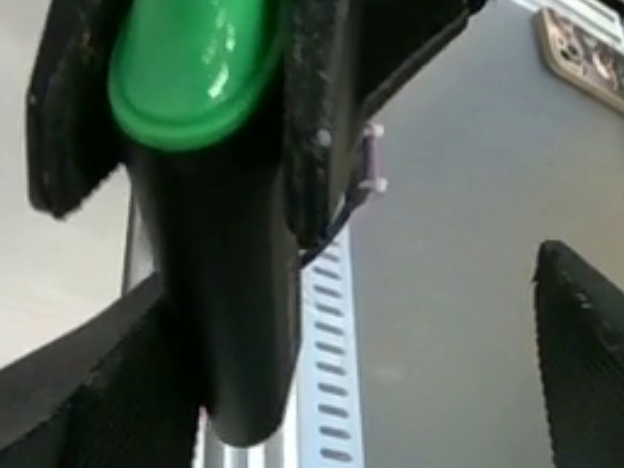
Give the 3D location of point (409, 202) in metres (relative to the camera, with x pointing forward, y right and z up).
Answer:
(0.587, 0.060, 0.020)

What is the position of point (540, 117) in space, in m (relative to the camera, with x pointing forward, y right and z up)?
(0.740, 0.181, 0.092)

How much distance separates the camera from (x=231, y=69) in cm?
8.3

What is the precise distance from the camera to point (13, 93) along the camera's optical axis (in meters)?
0.444

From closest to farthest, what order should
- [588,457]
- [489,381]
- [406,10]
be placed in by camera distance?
[588,457] < [406,10] < [489,381]

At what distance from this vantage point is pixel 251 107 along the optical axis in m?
0.085

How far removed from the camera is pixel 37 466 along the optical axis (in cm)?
7.5

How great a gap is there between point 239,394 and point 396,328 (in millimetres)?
407

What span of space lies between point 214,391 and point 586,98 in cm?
73.6

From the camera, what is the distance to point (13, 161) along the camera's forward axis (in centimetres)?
42.8

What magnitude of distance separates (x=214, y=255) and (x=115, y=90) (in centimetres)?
2.1

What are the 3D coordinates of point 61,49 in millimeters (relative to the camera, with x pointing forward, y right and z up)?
(86, -22, 17)

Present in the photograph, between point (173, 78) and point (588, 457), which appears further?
point (588, 457)

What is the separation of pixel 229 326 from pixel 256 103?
0.035m

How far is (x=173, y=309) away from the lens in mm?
114

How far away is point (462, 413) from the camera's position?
0.531 meters

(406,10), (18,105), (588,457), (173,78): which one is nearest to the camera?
(173,78)

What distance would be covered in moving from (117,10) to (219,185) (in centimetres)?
1.9

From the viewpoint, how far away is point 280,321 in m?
0.116

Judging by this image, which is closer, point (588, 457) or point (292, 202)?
point (292, 202)

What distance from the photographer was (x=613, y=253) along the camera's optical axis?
712 millimetres

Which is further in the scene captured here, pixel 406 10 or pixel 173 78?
pixel 406 10

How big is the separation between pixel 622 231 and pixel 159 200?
27.40 inches
